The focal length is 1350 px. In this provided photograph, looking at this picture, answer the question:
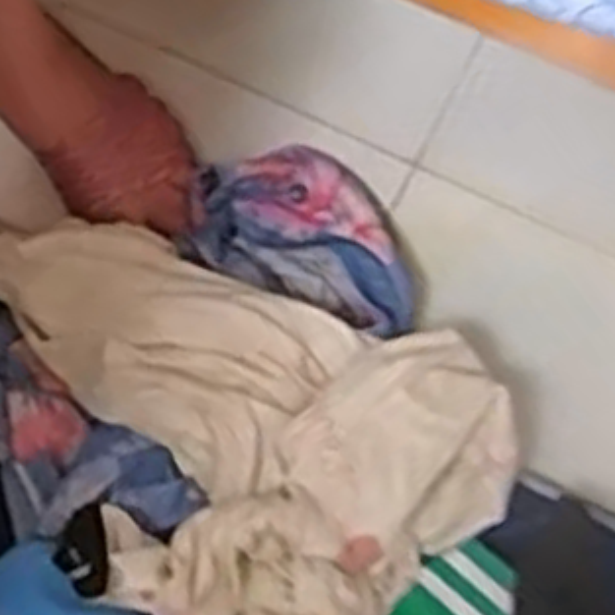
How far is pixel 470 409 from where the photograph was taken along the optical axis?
73.5 centimetres

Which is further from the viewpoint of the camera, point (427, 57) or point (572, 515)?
point (427, 57)

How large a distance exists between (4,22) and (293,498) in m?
0.308

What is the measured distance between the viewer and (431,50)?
1.018 meters

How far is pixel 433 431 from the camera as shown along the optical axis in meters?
0.730

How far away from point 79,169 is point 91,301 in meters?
0.106

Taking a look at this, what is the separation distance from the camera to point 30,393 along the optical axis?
78.7cm

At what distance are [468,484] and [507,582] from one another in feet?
0.188

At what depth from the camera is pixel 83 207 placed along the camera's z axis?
32.55 inches

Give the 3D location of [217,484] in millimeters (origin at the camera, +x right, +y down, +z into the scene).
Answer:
(-49, 96, 753)

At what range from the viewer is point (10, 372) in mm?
793

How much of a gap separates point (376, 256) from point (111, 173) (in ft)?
0.557

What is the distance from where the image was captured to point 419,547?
0.749 m

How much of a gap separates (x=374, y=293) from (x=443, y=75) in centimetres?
28.5

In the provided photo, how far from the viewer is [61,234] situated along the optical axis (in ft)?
2.528

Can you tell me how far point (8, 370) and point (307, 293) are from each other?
18.0 cm

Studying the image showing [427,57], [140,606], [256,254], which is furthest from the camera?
[427,57]

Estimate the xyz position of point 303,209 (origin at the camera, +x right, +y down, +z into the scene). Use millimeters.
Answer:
(-2, -61, 842)

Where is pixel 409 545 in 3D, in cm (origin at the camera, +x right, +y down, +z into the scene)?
(5.6, 12.9, 75.1)

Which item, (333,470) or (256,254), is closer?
(333,470)

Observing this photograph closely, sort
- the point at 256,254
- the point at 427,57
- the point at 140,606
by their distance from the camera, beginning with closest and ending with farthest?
the point at 140,606 → the point at 256,254 → the point at 427,57

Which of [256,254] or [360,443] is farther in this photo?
[256,254]

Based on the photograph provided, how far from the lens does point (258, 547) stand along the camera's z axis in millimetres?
733
